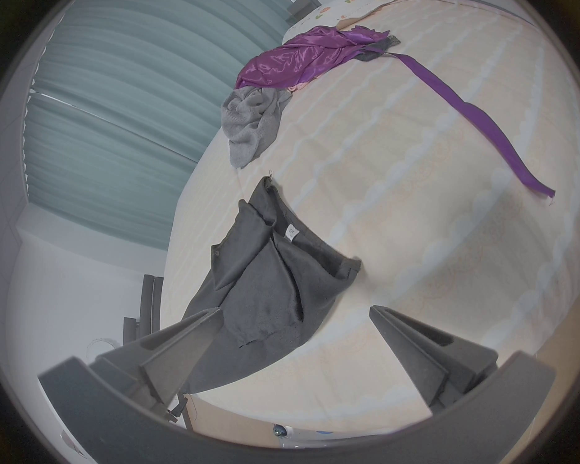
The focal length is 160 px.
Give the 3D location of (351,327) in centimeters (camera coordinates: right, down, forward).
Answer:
(5.3, 8.3, 12.2)

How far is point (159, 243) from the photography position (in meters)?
2.162

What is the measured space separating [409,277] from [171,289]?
0.842m

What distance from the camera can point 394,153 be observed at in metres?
0.135

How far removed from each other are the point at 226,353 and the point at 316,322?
190 millimetres

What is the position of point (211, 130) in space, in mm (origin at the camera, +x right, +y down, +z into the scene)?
(-735, -944, 1265)

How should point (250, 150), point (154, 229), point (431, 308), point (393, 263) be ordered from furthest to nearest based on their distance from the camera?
point (154, 229), point (250, 150), point (393, 263), point (431, 308)

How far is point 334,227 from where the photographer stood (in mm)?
162

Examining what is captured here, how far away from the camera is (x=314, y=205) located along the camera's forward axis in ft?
0.621

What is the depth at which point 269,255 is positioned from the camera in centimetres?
20.8

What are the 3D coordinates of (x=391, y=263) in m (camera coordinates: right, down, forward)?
(0.082, 0.025, 0.116)

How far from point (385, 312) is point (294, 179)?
0.201 meters

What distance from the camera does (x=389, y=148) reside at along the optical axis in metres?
0.140

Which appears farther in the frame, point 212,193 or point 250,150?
point 212,193

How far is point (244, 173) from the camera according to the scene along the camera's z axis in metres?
0.361

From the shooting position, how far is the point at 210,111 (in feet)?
3.708

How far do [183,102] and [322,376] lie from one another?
1.795m

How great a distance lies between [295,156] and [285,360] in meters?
0.280

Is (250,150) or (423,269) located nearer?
(423,269)

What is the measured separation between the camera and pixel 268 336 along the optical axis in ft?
0.555

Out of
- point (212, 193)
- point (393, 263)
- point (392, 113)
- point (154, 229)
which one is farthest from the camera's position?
point (154, 229)

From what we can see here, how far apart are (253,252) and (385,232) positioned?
17.4 centimetres

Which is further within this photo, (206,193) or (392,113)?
(206,193)
